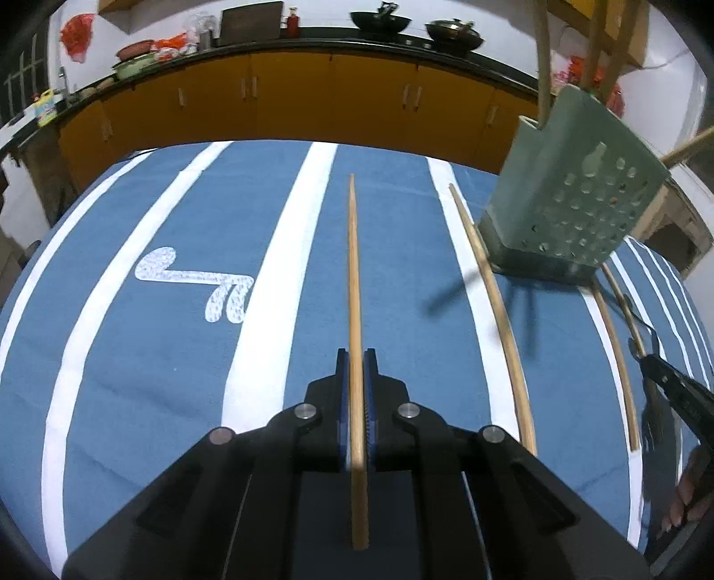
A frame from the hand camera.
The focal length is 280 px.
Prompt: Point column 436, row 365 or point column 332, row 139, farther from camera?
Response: Point column 332, row 139

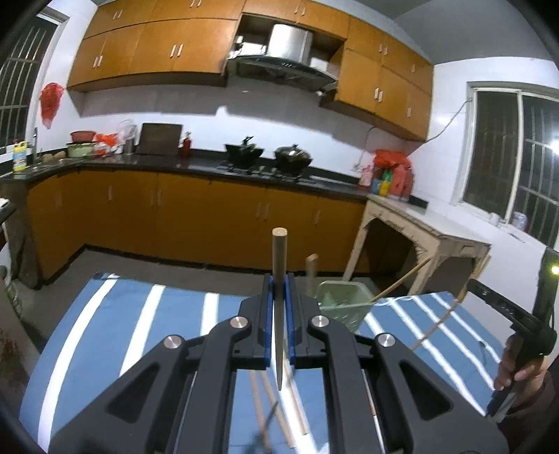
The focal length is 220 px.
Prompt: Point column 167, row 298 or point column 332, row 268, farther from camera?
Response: Point column 332, row 268

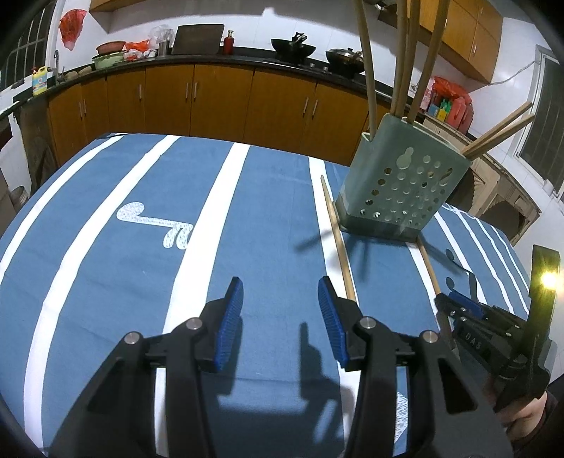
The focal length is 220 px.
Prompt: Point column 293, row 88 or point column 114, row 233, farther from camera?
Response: Point column 293, row 88

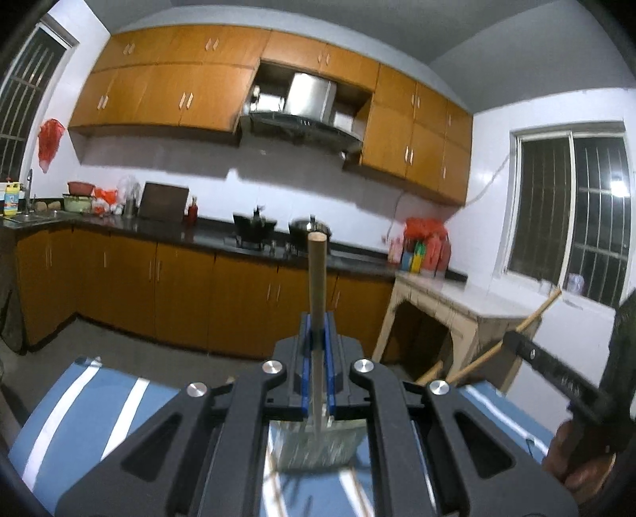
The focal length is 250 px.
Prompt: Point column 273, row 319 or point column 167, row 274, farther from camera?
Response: Point column 273, row 319

